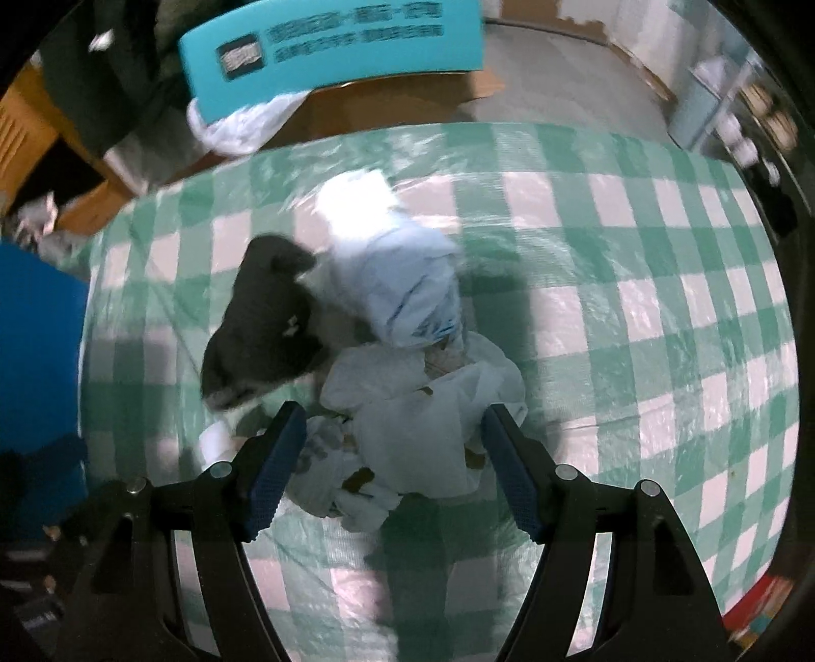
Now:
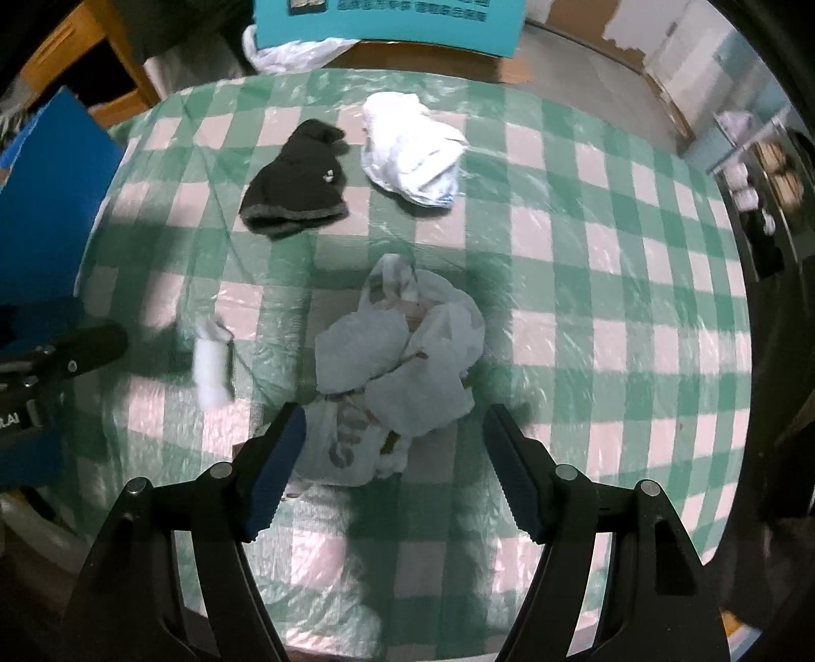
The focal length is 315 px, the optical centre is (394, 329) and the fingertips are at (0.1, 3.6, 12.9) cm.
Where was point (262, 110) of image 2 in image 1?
[208, 223]
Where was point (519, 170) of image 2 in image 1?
[530, 237]
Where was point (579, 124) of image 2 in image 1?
[587, 148]
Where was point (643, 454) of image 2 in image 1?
[694, 517]
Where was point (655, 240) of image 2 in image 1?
[693, 273]
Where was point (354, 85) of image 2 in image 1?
[304, 167]
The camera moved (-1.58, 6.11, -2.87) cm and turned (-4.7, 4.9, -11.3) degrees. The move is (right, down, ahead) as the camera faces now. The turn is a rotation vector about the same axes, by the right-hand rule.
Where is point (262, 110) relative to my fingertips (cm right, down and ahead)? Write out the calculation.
In image 1: (208, 223)
Lens distortion: too large to triangulate
Depth ≈ 18.0 cm
Right of the camera ≈ -10.0 cm
Down from the camera ≈ -16.6 cm
From the fingertips = (right, down, depth) − fingertips = (-10.0, -16.6, 18.0) − (0.1, 3.6, 12.9) = (-10.1, -20.2, 5.1) cm
Would the fingertips close on that exact spot? no
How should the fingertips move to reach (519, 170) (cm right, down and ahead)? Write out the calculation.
In image 1: (530, 237)
Lens distortion: too large to triangulate
Depth ≈ 18.5 cm
Right of the camera ≈ 8.6 cm
Down from the camera ≈ -11.0 cm
From the fingertips = (right, down, depth) − fingertips = (8.6, -11.0, 18.5) − (0.1, 3.6, 12.9) = (8.5, -14.6, 5.6) cm
Would the fingertips close on that exact spot? no
